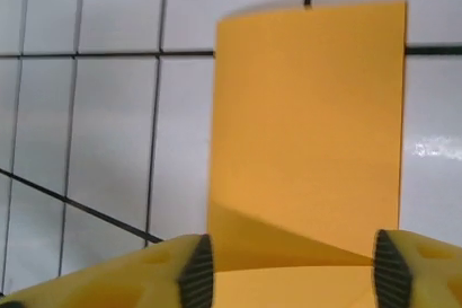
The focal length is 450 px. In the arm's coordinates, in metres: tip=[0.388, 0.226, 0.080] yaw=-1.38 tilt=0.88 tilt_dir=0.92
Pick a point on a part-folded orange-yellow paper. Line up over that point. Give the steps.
Part-folded orange-yellow paper: pixel (305, 154)
Going straight down, the gripper lands at: (426, 218)
Offset right in the image ≈ -0.048 m
Offset up in the image ≈ 0.022 m
Image right, in the arm's axes = (cos(yaw), sin(yaw)) = (cos(-1.38), sin(-1.38)) = (0.190, -0.982)
Image up, in the arm's axes = (-sin(yaw), cos(yaw)) = (0.982, 0.190)
Move = offset right · image right + offset up · image up = -0.048 · (0.190, -0.982) + 0.022 · (0.982, 0.190) = (0.012, 0.051) m
Goal = tip + move = (0.388, 0.226) + (0.012, 0.051) = (0.400, 0.277) m
Distance to move = √(0.012² + 0.051²) = 0.052 m
Lined up before moving (within 0.02 m)? 0.052 ≥ 0.02, so no
